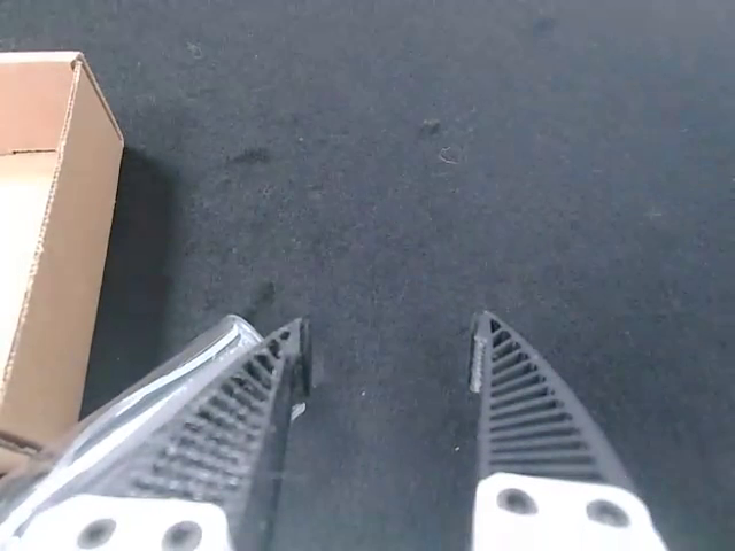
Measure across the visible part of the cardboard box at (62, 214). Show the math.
True size ~ 14.4 cm
Opposite edges: (62, 52), (62, 432)
Apparent size = 432 - 52 = 380 px
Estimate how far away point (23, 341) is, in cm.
15.1
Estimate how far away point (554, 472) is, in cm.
8.5
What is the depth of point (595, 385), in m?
0.195
